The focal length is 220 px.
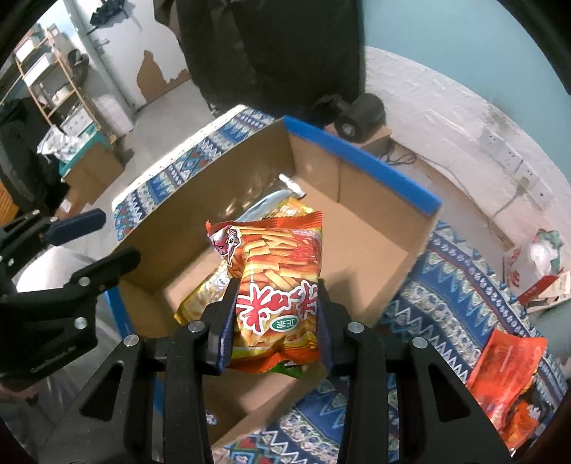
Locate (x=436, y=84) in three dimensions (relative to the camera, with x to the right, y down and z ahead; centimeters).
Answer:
(51.7, -47.3, 44.6)

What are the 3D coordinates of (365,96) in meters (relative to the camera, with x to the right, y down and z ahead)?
(0.347, -0.520, 0.687)

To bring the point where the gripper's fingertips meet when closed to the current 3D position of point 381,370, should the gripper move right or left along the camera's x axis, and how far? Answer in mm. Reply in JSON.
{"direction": "right", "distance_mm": 31}

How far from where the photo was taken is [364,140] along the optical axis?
0.713m

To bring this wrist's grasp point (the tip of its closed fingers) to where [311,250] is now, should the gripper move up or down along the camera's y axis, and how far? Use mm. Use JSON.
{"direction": "up", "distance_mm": 26}

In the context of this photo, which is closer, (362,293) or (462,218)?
(362,293)

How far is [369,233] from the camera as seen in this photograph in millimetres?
274

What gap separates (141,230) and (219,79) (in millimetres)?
587

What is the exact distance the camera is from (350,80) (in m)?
0.650

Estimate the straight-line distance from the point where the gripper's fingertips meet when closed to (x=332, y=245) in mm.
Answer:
168

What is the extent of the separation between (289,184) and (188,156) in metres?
0.250

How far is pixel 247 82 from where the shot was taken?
516mm

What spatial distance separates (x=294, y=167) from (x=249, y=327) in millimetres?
288

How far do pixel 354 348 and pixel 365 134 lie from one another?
790mm

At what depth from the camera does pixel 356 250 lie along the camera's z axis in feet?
0.881

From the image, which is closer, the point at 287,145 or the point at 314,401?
the point at 314,401

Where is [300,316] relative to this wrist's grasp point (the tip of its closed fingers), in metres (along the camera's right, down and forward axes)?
(0.010, 0.003, -0.033)

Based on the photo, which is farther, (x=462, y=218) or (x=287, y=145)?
(x=462, y=218)

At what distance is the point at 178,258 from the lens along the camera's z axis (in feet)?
0.928

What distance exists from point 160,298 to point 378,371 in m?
0.308

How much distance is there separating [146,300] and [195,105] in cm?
159.2

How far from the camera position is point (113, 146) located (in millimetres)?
1152

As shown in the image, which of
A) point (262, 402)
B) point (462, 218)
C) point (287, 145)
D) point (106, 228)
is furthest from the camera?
point (106, 228)

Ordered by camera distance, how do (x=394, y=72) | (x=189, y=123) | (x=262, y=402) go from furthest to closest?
1. (x=189, y=123)
2. (x=394, y=72)
3. (x=262, y=402)

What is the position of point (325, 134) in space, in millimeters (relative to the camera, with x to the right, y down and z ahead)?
(56, -110, 230)

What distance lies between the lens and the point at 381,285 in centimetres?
23.8

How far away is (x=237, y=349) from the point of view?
0.087 metres
